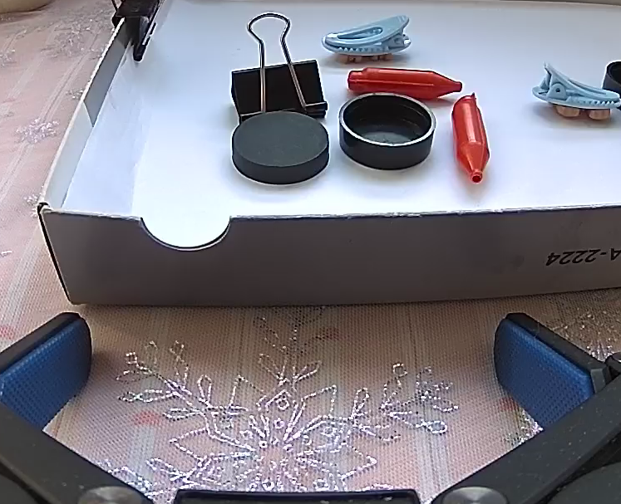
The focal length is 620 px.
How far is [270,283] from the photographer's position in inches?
6.15

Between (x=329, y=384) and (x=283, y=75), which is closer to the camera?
(x=329, y=384)

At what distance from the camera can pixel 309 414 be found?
143 millimetres

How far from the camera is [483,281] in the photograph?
160mm

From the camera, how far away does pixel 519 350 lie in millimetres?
127

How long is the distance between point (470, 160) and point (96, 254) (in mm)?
120

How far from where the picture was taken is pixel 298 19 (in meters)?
0.295

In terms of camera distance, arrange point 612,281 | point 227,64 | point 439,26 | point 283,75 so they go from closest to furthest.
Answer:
point 612,281
point 283,75
point 227,64
point 439,26

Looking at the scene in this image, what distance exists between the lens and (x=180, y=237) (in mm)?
146

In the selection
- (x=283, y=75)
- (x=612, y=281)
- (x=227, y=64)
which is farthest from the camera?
(x=227, y=64)

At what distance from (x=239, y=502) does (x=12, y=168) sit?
0.589 ft

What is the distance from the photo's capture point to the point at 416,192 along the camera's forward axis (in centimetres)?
19.9

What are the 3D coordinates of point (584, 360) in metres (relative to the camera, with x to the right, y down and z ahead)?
(0.049, 0.021, 0.104)

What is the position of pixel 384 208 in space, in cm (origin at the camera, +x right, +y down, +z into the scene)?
(2.3, -1.3, 19.4)

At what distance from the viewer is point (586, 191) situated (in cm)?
20.1

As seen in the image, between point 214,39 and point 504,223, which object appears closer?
point 504,223

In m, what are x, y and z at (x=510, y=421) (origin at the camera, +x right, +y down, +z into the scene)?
(0.048, 0.042, 0.141)

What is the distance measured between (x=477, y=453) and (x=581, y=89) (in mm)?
160

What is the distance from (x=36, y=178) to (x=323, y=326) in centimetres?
11.4

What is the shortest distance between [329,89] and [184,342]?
0.132m

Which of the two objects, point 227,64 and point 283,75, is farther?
point 227,64

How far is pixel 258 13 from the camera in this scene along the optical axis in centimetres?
29.9

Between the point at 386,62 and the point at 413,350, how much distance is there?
15.2 centimetres
